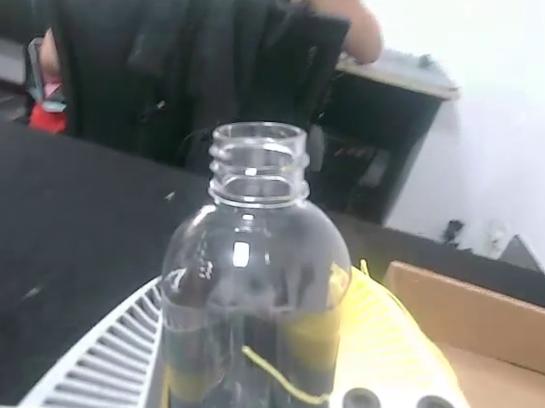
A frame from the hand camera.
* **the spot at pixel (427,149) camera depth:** 1.52 metres.
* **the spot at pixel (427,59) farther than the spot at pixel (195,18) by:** 0.95 metres.
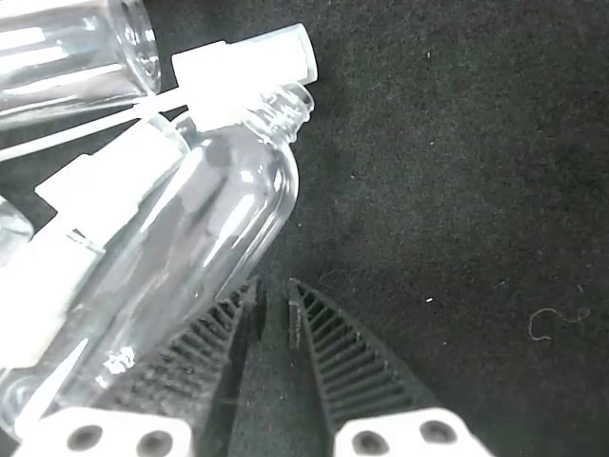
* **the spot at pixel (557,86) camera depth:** 0.15 metres.
